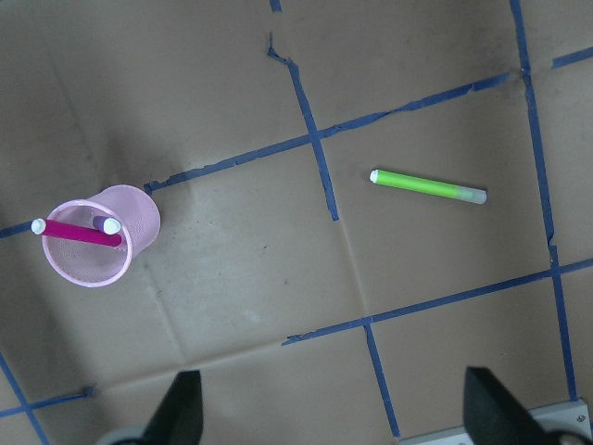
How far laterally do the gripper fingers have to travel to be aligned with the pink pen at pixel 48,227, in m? Left by 0.248 meters
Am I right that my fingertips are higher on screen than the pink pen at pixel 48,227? No
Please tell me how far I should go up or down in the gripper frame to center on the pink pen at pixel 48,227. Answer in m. Up by 0.031 meters
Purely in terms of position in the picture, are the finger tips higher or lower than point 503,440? Higher
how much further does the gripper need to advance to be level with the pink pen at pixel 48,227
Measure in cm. 24.7 centimeters
